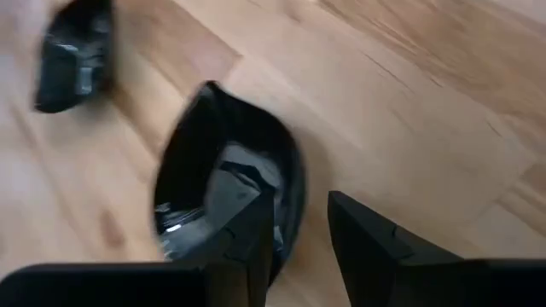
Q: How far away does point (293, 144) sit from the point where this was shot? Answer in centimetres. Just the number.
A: 12.5
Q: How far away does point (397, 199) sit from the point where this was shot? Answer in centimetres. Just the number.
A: 11.6
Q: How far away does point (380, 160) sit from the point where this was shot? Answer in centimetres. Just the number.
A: 12.1
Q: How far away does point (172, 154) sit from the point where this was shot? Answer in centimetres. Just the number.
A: 14.6
